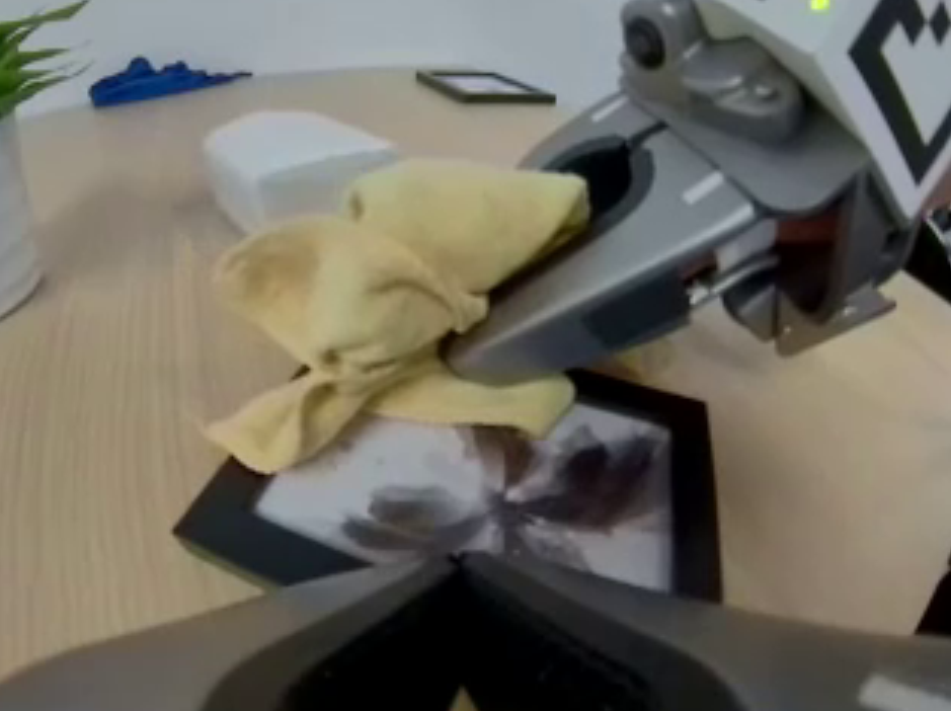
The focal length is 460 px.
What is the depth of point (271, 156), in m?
0.230
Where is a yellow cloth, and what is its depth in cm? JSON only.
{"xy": [357, 293], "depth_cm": 11.3}
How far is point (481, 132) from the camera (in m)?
0.482
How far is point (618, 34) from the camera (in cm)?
93.2
